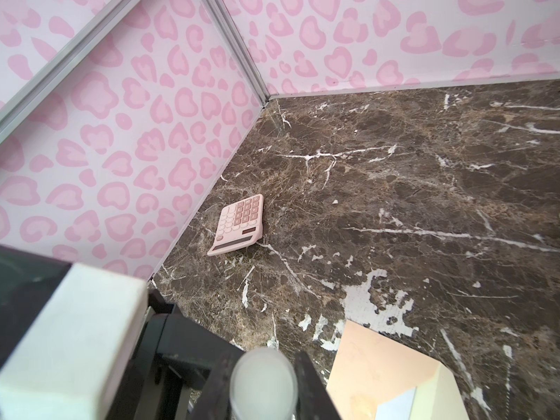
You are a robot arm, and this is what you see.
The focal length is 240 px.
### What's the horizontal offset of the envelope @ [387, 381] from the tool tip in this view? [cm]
15.7 cm right

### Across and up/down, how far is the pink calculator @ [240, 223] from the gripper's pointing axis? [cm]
4.4 cm left, then 17.2 cm down

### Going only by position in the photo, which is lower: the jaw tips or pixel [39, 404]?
pixel [39, 404]

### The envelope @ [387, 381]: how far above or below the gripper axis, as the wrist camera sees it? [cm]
22.0 cm down

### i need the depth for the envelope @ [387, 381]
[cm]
29.1 cm

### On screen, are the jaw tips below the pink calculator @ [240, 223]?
yes

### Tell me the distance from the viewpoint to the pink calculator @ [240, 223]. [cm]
52.3 cm

